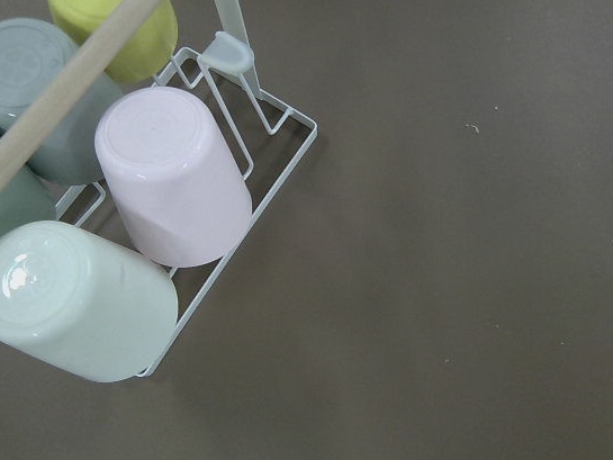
[request] Of the two, pixel (370, 400) and pixel (412, 48), which one is farther back?
Options: pixel (370, 400) | pixel (412, 48)
[reply] pixel (412, 48)
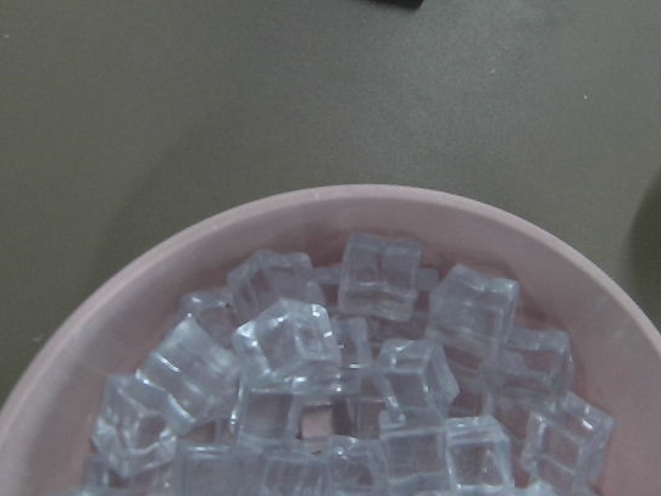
[request] Of the two, pixel (289, 433) and pixel (231, 150), which one is farther back?
Options: pixel (231, 150) | pixel (289, 433)
[reply] pixel (231, 150)
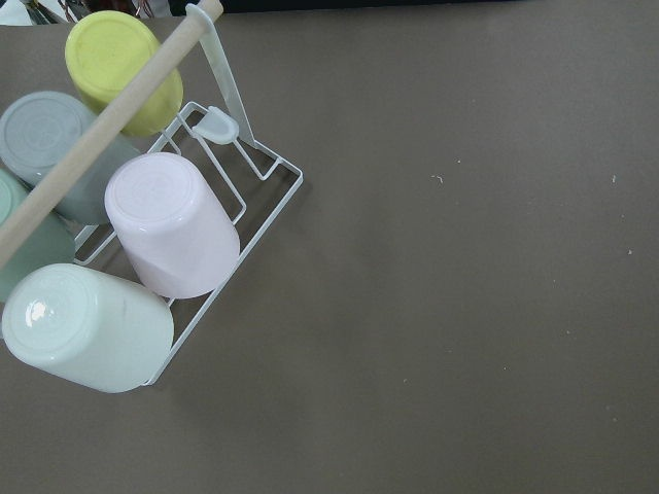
[request] Of the two, pixel (330, 199) and pixel (120, 173), which one is farther back?
Options: pixel (120, 173) | pixel (330, 199)
[reply] pixel (330, 199)
